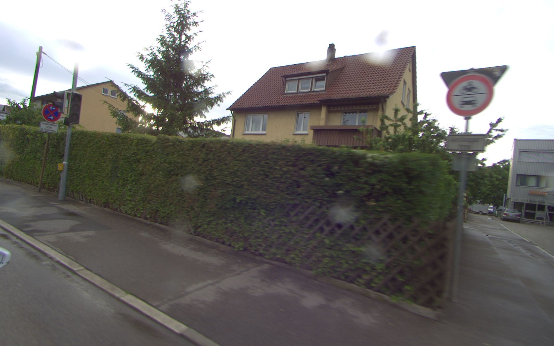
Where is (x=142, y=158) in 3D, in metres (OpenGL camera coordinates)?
(-3.26, 0.52, -6.85)

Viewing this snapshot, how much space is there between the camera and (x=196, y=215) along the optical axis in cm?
574

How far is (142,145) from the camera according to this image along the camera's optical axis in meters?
6.89

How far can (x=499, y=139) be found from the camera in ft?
36.3

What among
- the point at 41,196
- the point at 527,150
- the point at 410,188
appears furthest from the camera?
the point at 527,150

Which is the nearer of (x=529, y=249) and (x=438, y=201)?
(x=438, y=201)

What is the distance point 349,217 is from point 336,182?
1.68ft

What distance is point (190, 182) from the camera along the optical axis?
587 cm

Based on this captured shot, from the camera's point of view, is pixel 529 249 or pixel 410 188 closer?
pixel 410 188

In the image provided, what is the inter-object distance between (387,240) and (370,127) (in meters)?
11.9

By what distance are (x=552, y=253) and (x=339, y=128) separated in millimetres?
10330

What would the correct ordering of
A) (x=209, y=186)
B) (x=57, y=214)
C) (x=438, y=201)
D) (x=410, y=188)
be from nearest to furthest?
1. (x=410, y=188)
2. (x=438, y=201)
3. (x=209, y=186)
4. (x=57, y=214)

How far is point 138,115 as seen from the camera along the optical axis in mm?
11497

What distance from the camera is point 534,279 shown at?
6.30 meters

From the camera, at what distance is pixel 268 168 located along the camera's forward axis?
15.7ft

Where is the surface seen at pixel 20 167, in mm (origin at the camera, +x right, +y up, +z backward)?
(-9934, 485, -10966)

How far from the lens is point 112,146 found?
7.61 m

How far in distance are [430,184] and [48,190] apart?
1149 cm

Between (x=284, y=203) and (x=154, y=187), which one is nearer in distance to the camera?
(x=284, y=203)

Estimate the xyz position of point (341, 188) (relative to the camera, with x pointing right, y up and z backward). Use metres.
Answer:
(0.92, -0.11, -4.15)

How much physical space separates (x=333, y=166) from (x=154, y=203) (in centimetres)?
442

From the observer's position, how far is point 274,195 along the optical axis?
4.76 meters

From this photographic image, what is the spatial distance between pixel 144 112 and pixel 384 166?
1074cm
